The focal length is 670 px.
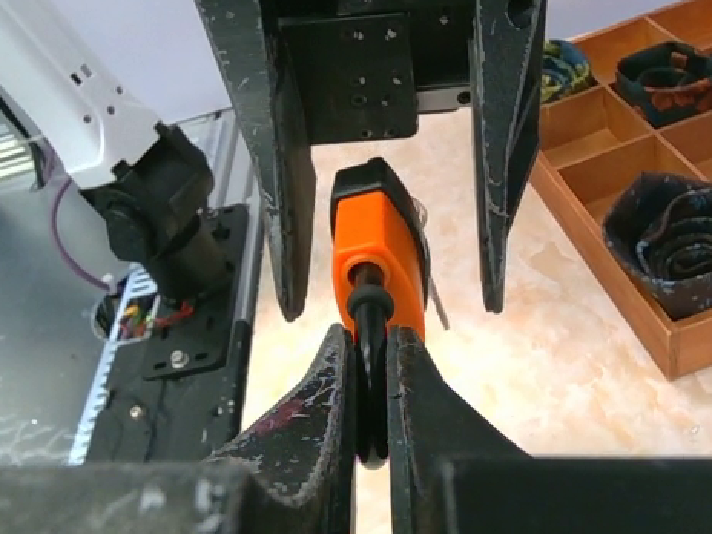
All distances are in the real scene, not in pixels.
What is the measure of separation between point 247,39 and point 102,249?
56.4 cm

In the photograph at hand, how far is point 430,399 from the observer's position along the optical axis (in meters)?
0.10

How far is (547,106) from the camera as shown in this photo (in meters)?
0.56

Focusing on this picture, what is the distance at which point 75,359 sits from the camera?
585mm

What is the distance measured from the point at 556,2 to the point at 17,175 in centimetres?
70.1

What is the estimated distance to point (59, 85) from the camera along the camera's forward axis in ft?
1.47

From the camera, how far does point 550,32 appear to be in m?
0.77

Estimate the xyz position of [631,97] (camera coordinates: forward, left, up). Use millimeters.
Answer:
(510, -220, 135)

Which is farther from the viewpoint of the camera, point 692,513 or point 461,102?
point 461,102

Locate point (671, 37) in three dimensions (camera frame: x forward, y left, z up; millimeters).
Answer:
(588, -293, 213)

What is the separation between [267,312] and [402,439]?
19.12 inches

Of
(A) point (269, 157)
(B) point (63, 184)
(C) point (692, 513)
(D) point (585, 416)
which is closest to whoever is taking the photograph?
(C) point (692, 513)

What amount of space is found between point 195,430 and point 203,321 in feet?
0.34

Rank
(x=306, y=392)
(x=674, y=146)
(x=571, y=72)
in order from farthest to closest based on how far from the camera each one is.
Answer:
(x=571, y=72), (x=674, y=146), (x=306, y=392)

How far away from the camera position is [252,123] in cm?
18.4

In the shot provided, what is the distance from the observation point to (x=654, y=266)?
41.4 centimetres

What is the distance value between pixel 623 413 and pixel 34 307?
0.54m

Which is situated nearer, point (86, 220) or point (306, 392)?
point (306, 392)

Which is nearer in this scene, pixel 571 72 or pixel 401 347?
pixel 401 347

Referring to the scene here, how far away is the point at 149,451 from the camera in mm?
492

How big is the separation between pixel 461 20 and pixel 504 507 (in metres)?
0.19

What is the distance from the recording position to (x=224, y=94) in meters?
0.83

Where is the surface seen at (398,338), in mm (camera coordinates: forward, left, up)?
(132, -9, -14)
